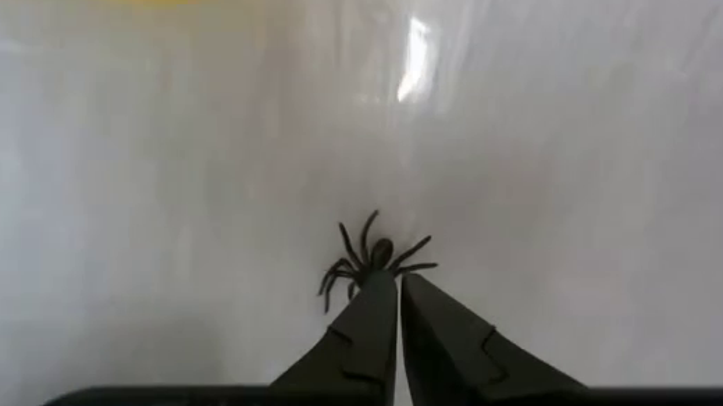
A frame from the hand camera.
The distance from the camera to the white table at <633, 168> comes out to 5.2 inches.
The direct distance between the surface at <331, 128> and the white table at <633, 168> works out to 3.5 inches.
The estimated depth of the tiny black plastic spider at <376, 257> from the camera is 5.0 inches.
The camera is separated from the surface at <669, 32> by 4.8 inches.
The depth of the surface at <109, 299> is 4.7 inches.
